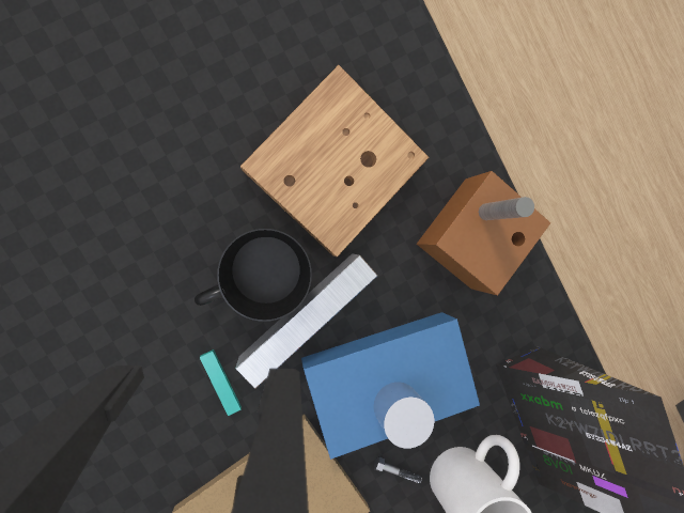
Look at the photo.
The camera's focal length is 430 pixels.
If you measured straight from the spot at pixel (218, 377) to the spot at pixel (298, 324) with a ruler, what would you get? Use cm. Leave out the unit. 10
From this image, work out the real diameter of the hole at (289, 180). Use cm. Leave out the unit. 1
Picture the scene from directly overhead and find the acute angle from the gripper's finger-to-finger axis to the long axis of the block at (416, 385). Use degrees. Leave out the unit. 17
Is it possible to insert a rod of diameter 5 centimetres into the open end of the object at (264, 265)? yes
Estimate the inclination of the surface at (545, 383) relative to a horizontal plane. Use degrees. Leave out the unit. 72
